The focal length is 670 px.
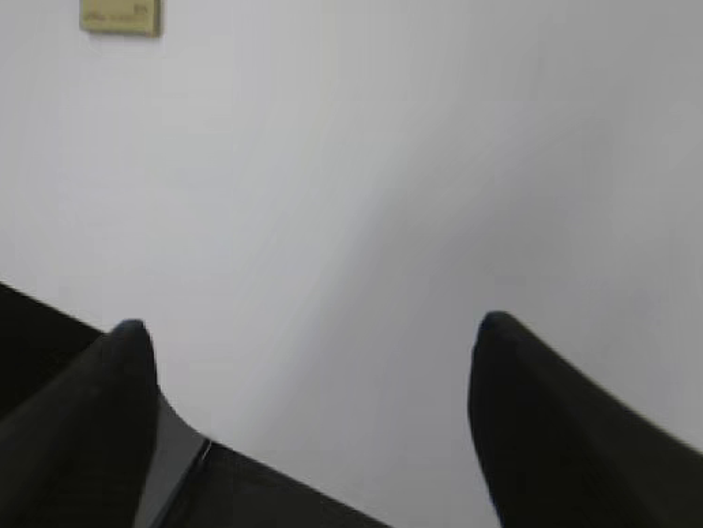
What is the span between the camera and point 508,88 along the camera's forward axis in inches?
12.15

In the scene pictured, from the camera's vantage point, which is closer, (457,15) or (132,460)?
(132,460)

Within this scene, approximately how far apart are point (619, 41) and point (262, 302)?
0.669ft

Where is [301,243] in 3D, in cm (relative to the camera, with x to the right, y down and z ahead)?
(-2.3, -1.0, 31.3)

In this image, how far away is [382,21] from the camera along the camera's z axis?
0.984 feet

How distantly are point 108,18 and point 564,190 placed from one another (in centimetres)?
22.0

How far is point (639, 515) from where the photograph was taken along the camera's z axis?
6.8 centimetres

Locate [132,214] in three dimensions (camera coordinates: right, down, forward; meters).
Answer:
(-0.101, -0.023, 0.305)

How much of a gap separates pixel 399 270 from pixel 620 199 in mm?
109

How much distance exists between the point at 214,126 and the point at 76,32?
7.3cm

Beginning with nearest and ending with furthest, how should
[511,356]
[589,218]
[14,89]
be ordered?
[511,356] < [14,89] < [589,218]

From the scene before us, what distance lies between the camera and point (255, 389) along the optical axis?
1.057 ft

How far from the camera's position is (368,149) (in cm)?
30.9

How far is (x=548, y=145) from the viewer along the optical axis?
0.314m

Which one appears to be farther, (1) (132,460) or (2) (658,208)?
(2) (658,208)

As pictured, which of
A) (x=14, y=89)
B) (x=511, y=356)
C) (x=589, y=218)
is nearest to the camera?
(x=511, y=356)

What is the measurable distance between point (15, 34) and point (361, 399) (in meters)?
0.230

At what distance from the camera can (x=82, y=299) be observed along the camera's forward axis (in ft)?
1.017

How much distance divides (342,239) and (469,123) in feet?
0.261

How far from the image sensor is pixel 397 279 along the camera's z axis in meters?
0.319

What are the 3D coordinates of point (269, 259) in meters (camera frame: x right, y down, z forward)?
(-0.039, -0.002, 0.313)

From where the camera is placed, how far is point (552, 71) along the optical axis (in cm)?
30.9
